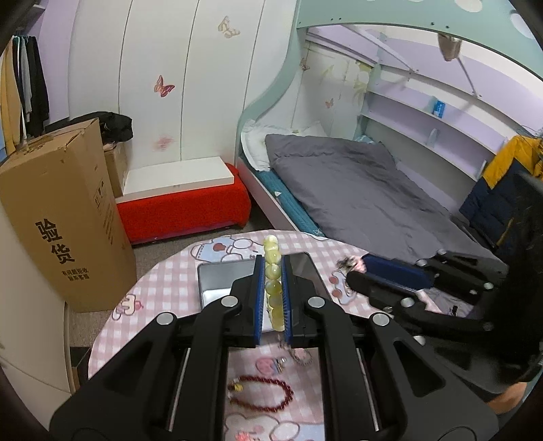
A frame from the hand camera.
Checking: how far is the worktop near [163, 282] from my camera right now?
26.4 cm

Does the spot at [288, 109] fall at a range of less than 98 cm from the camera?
no

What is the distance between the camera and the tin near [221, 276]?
25.4 cm

